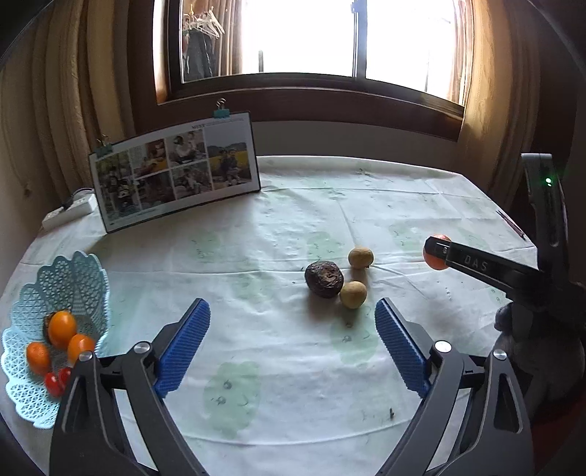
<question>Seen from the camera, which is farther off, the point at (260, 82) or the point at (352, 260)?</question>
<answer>The point at (260, 82).</answer>
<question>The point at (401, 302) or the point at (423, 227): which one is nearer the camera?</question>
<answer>The point at (401, 302).</answer>
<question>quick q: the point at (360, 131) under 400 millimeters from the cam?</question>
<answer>No.</answer>
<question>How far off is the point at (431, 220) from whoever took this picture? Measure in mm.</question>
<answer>332 millimeters.</answer>
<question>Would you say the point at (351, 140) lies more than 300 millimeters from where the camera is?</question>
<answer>Yes.</answer>
